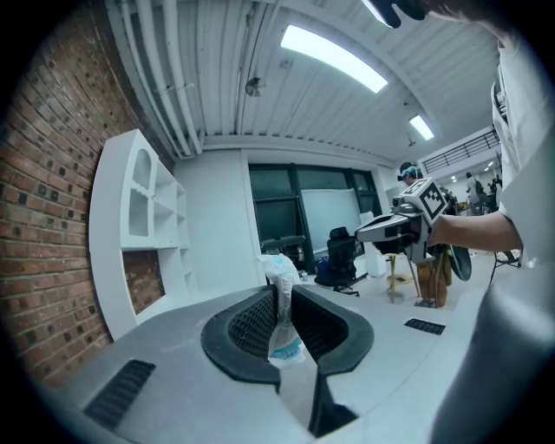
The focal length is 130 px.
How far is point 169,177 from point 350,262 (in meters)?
2.568

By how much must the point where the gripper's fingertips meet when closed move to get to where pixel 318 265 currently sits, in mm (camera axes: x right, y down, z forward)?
(696, 754, 2168)

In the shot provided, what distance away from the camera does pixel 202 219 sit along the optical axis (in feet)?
5.470

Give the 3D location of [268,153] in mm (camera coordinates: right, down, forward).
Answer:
(-209, -1221, 2161)

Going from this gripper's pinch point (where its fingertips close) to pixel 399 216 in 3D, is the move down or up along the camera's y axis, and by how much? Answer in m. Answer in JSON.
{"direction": "up", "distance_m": 0.065}

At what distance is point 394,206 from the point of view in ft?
0.836

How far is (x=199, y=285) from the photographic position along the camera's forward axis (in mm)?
1503

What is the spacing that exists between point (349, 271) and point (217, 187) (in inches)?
95.53

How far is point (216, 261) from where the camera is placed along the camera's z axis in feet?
5.388

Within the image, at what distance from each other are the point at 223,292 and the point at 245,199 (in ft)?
4.298

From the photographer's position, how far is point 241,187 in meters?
1.936

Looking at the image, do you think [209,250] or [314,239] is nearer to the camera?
[209,250]

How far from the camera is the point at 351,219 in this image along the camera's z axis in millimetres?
2978

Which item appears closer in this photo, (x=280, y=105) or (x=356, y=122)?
(x=280, y=105)

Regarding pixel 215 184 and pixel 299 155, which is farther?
pixel 299 155

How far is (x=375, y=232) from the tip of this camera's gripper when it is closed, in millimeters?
211

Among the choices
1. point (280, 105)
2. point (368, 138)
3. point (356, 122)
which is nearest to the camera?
point (280, 105)

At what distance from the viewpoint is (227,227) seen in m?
1.773

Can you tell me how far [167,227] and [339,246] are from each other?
235.5 cm

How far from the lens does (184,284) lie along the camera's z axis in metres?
0.983

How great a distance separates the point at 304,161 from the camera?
266.1 cm

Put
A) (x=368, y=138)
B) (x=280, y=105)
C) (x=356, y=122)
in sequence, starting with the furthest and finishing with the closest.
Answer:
(x=368, y=138) → (x=356, y=122) → (x=280, y=105)

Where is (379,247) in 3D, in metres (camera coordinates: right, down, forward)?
(0.214, 0.056, 0.240)

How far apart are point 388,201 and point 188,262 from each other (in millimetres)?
4677

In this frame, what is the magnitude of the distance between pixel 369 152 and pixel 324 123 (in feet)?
6.665

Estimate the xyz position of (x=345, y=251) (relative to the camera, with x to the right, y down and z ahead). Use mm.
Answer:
(1078, 484, 2005)

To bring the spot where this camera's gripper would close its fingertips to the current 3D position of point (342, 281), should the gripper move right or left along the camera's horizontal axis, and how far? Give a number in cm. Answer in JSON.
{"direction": "right", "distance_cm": 84.5}
